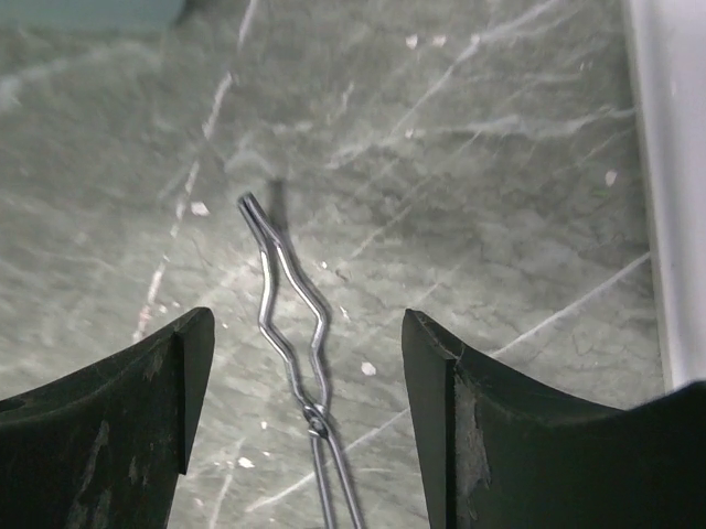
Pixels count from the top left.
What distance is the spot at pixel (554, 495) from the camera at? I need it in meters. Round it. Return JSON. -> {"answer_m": 0.06}
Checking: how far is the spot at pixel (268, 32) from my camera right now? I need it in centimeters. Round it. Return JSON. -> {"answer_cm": 20}
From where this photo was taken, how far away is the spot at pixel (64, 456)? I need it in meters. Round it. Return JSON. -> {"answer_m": 0.06}
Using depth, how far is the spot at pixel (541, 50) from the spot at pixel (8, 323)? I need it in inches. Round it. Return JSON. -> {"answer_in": 12}
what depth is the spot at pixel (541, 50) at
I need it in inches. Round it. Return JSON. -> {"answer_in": 7}
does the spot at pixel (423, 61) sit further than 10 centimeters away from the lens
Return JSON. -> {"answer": true}
